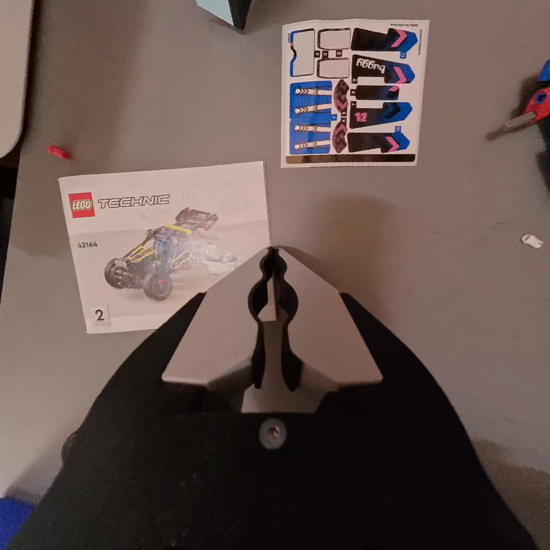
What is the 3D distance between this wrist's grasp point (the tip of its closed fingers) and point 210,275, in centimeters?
4.7

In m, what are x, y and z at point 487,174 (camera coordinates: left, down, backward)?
(-0.132, -0.062, -0.144)

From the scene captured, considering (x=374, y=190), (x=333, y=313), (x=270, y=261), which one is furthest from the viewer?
(x=374, y=190)

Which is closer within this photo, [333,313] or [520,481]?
[333,313]

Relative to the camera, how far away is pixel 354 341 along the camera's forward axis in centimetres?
7.6

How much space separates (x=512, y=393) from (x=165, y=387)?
0.746ft

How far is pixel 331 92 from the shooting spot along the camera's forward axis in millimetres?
140

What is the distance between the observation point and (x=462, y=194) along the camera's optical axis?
0.479ft

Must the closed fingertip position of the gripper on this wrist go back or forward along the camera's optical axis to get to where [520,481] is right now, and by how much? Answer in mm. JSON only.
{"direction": "forward", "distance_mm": 18}

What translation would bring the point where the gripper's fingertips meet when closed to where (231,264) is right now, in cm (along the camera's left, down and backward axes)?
(2.9, 0.7, -0.4)

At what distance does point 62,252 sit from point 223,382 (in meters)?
0.17

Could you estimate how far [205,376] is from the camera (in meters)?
0.07

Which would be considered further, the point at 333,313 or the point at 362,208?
the point at 362,208

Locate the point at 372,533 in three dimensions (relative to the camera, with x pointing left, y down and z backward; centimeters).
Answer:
(-1.6, 4.2, -3.8)

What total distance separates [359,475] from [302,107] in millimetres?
172

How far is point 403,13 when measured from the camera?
13.3cm

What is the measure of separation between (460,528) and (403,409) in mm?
22

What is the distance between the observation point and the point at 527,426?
0.17m

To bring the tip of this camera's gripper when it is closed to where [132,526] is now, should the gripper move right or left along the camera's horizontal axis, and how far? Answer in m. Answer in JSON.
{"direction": "left", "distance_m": 0.024}

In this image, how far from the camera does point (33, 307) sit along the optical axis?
16.6 centimetres

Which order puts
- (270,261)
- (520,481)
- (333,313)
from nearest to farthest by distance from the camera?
(333,313), (270,261), (520,481)

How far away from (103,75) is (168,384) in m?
0.19

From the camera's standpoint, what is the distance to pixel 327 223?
15.2 centimetres

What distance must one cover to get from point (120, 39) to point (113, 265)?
0.456ft

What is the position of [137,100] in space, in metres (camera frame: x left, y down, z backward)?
(0.086, -0.109, -0.145)

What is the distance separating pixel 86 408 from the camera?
175 mm
